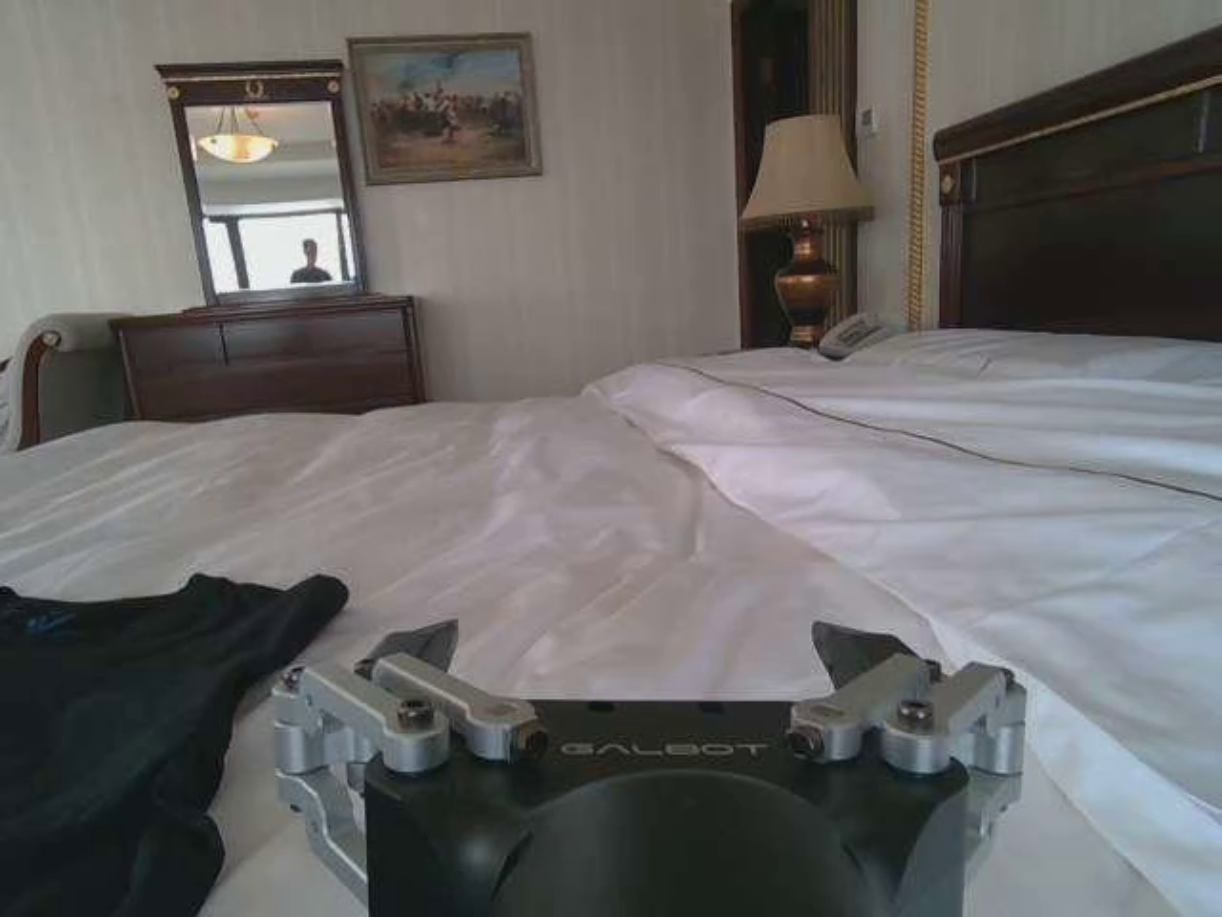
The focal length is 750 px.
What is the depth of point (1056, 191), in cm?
163.1
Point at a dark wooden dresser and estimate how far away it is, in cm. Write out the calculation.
Position in the image: (329, 354)
Edge pixels: (124, 371), (419, 349)
Apparent span = √((419 - 124)² + (371 - 349)²) = 296 px
Actual span ≈ 114.9 cm
Depth = focal length · actual span / apparent span = 750 · 114.9 / 296 = 291.1 cm
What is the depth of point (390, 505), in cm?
83.0
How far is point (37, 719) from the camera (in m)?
0.432
